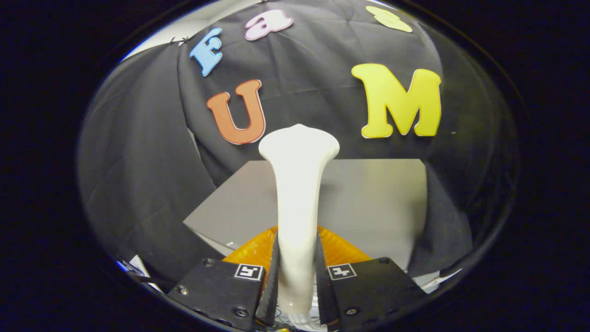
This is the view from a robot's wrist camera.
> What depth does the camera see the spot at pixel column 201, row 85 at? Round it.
In camera coordinates, the spot at pixel column 201, row 85 has a depth of 0.50 m.
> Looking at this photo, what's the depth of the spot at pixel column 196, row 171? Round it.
The camera's distance to the spot at pixel column 196, row 171 comes out to 0.66 m.
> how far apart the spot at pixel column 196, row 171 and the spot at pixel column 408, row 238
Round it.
In the real scene, the spot at pixel column 196, row 171 and the spot at pixel column 408, row 238 are separated by 0.87 m, point to point.
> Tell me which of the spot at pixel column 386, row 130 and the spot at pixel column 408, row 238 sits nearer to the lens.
The nearer to the camera, of the spot at pixel column 386, row 130 and the spot at pixel column 408, row 238, is the spot at pixel column 408, row 238.
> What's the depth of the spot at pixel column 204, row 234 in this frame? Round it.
From the lens, the spot at pixel column 204, row 234 is about 0.22 m away.
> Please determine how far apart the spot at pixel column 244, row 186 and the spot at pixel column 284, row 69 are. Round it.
Between the spot at pixel column 244, row 186 and the spot at pixel column 284, row 69, the distance is 0.49 m.
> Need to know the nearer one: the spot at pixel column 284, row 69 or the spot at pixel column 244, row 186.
In this photo, of the spot at pixel column 284, row 69 and the spot at pixel column 244, row 186, the one closer to the camera is the spot at pixel column 244, row 186.
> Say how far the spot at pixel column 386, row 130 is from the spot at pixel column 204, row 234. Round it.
Measured point to point, the spot at pixel column 386, row 130 and the spot at pixel column 204, row 234 are 0.61 m apart.
